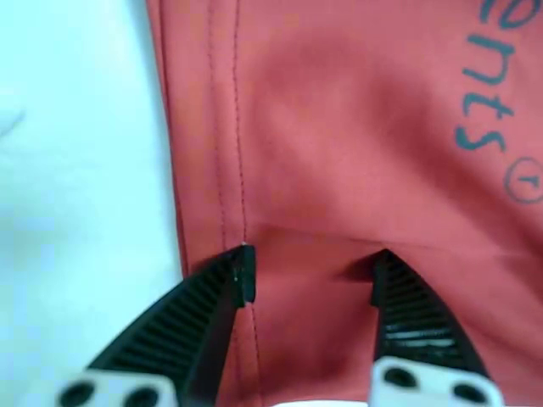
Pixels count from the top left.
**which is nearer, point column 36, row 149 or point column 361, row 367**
Point column 36, row 149

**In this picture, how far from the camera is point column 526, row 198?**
About 11.2cm

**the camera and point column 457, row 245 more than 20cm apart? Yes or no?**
No

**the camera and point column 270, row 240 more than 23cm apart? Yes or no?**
No

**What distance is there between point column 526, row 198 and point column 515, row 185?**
About 0.6cm

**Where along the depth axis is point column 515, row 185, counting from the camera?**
About 11.1cm

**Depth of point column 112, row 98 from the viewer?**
About 10.6cm

